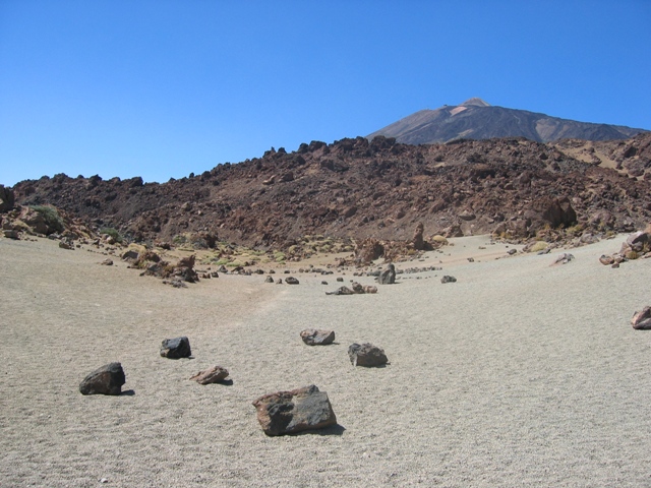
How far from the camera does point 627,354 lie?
671 centimetres

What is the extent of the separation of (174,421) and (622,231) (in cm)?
2455

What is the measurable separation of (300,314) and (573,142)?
190 feet

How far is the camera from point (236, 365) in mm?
6809

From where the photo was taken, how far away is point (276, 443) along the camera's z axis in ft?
14.3

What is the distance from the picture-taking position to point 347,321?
10.3m

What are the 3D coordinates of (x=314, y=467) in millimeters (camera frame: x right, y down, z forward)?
(-81, 1689, 3916)

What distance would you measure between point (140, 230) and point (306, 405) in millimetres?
42528

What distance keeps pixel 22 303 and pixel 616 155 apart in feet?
188

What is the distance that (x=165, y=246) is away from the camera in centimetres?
2688

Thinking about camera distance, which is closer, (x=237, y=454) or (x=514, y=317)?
(x=237, y=454)

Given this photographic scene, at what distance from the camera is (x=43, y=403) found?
15.6ft

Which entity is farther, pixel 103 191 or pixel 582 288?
pixel 103 191

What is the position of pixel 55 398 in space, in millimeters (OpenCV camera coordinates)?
(-2573, 1468, 4934)

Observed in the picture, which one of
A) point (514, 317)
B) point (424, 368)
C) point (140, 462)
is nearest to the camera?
point (140, 462)

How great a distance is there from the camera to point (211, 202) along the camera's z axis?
51781 millimetres

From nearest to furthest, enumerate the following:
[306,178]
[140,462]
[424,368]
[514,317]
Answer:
[140,462]
[424,368]
[514,317]
[306,178]

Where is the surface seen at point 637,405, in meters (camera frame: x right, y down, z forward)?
(3.06, 1.58, 5.08)

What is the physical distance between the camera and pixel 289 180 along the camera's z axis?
55.3 metres

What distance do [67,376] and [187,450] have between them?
2.32m

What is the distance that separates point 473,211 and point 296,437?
31806 mm

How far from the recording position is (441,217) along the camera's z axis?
117 ft

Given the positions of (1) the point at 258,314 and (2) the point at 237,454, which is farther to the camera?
(1) the point at 258,314
